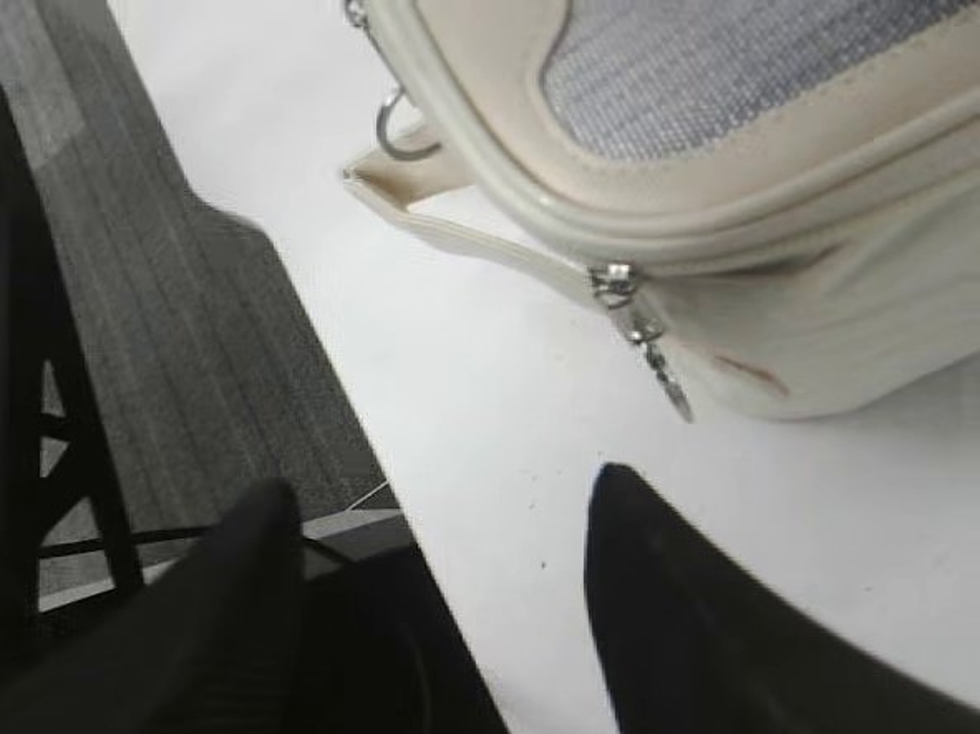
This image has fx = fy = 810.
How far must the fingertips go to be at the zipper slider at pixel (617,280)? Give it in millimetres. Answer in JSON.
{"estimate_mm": 51}
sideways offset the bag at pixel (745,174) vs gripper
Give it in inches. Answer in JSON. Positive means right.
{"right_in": 1.7}
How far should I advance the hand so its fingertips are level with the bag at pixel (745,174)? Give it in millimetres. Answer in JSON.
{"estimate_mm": 18}
